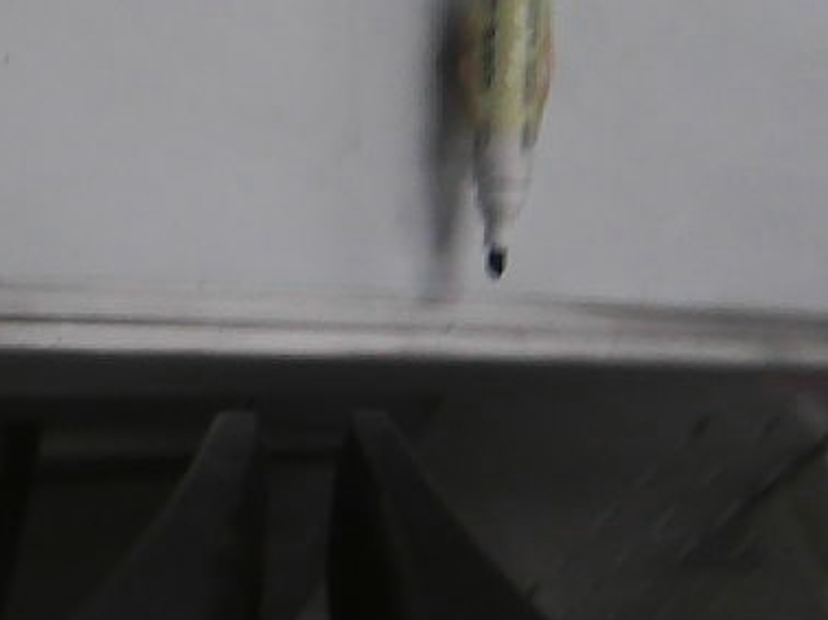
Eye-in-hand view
How much space is there between your fingertips and the marker @ (509, 62)? A rough figure will do. Answer: approximately 19 cm
